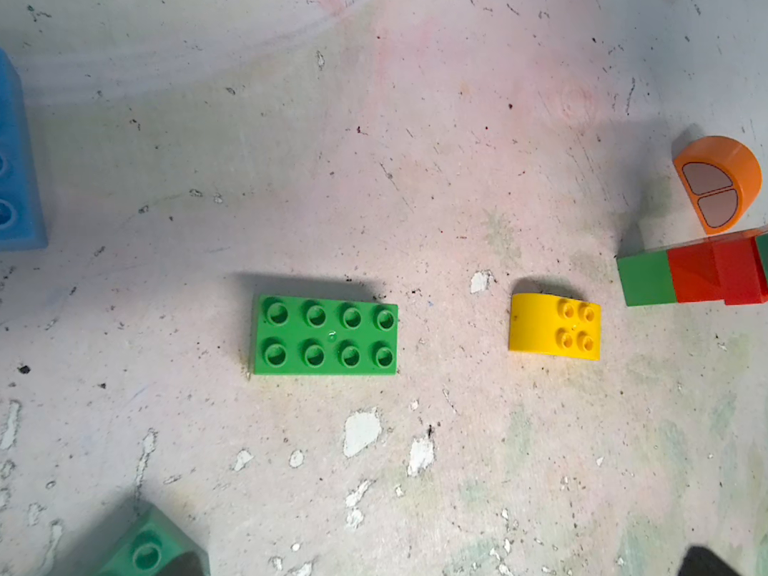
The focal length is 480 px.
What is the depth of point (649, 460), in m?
0.33
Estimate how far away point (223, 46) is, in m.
0.22
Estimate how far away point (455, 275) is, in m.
0.27
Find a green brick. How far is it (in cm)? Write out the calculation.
Location: (316, 338)
Edges: (255, 335), (397, 335)
Size in pixels = 397 - 255 = 142 px
True size ≈ 6.2 cm
Depth = focal length · true size / size in pixels = 480 · 6.2 / 142 = 21.0 cm
